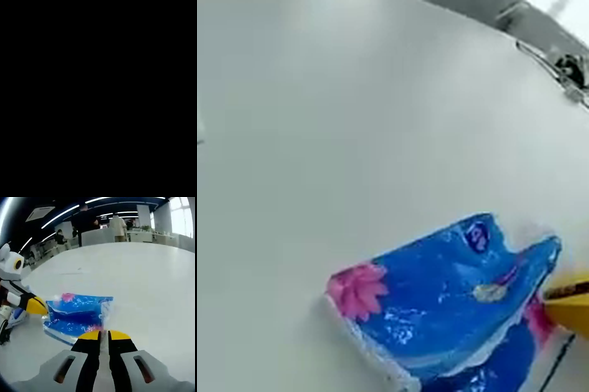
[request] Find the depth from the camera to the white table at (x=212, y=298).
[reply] The white table at (x=212, y=298) sits about 0.126 m away.
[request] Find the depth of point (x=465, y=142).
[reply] Point (x=465, y=142) sits about 0.317 m away.
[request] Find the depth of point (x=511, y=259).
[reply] Point (x=511, y=259) sits about 0.192 m away.
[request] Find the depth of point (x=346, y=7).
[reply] Point (x=346, y=7) sits about 0.509 m away.
